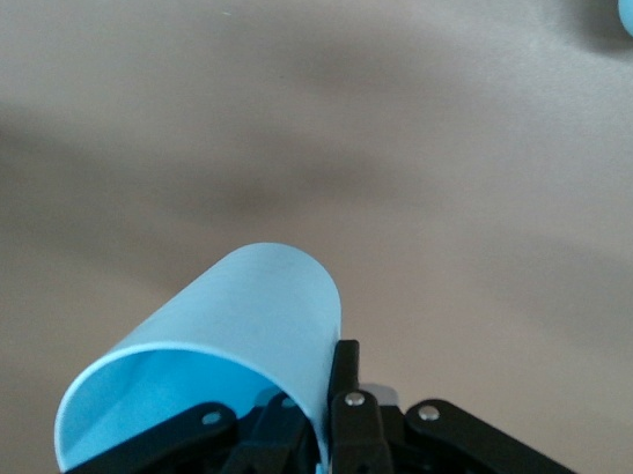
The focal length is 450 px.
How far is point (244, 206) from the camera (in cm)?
37.1
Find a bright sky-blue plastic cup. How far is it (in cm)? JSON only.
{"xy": [251, 332], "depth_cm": 11.8}
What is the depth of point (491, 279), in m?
0.35
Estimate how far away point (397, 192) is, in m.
0.34
